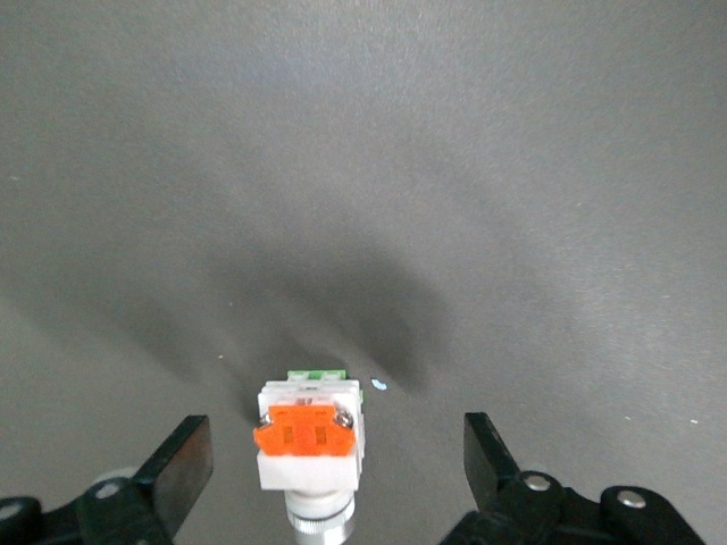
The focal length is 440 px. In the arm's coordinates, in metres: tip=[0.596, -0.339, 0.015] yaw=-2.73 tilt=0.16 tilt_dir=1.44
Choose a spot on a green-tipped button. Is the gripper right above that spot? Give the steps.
Green-tipped button: at (309, 437)
Spot straight below the gripper: (339, 443)
Gap right in the image ~ -0.009 m
Gap up in the image ~ 0.008 m
Image right, in the arm's axes = (cos(yaw), sin(yaw)) = (cos(-2.73), sin(-2.73)) = (-0.916, -0.400)
Image up, in the arm's axes = (-sin(yaw), cos(yaw)) = (0.400, -0.916)
Move = gap right * image right + gap up * image up = -0.009 * (-0.916, -0.400) + 0.008 * (0.400, -0.916) = (0.011, -0.004) m
Goal = tip + move = (0.596, -0.339) + (0.011, -0.004) = (0.607, -0.343) m
Distance to move = sqrt(0.011**2 + (-0.004)**2) = 0.012 m
Lined up (within 0.02 m)? 0.012 < 0.02, so yes
